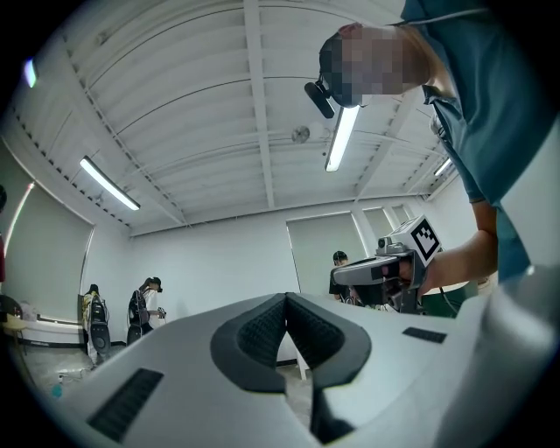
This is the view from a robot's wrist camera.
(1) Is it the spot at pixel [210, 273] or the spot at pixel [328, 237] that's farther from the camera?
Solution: the spot at pixel [328, 237]
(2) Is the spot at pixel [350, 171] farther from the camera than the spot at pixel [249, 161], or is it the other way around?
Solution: the spot at pixel [350, 171]
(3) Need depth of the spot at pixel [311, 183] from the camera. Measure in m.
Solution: 2.31 meters
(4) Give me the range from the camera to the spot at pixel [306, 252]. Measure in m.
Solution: 2.40 meters
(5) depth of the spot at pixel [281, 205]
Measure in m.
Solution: 2.45 meters
